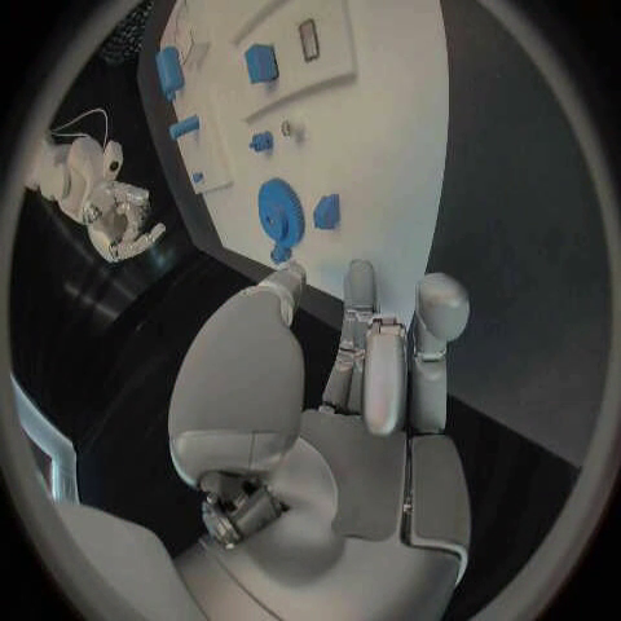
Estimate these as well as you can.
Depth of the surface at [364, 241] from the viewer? 15.3 cm
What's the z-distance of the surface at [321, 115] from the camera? 9.9 cm
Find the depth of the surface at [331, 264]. 20.0 cm
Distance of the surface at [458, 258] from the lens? 10.3 cm
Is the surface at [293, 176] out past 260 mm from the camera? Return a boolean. false
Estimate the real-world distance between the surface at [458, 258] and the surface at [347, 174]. 10.0 cm
